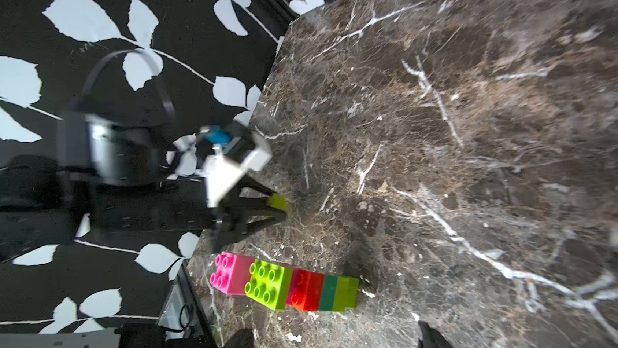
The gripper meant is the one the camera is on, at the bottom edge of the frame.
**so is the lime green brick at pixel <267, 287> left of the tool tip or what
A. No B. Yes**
B.

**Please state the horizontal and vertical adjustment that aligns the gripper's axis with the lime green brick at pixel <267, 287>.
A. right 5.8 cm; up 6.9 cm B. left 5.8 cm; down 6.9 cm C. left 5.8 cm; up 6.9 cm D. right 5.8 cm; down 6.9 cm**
B.

